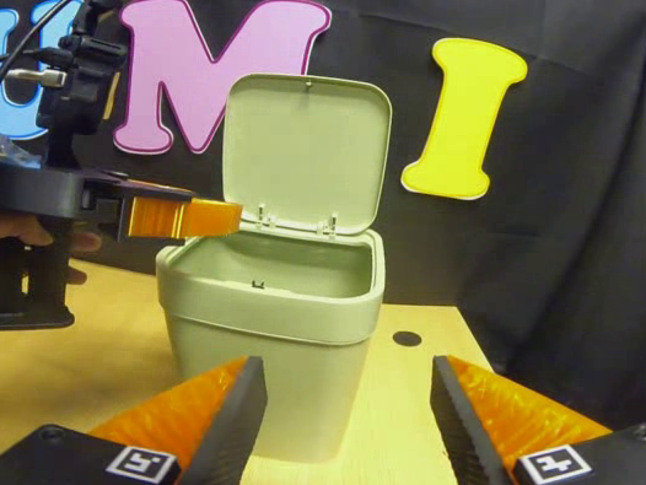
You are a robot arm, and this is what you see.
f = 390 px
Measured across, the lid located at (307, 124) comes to 19.4 cm.
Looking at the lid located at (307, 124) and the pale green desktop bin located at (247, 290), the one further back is the lid.
